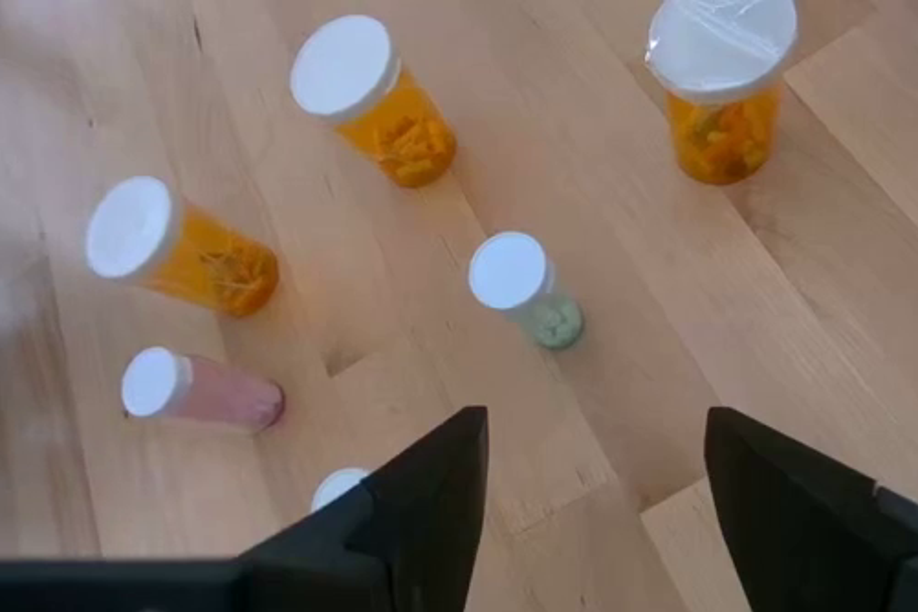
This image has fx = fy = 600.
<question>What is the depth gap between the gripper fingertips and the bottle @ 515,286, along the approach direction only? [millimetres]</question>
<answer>roughly 83 mm</answer>
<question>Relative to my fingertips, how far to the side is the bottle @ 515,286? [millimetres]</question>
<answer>left 19 mm</answer>
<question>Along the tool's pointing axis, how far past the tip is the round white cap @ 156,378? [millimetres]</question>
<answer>roughly 102 mm</answer>
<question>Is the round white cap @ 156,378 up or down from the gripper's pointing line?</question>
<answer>down</answer>
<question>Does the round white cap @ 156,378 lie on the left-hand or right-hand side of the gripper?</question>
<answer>left</answer>
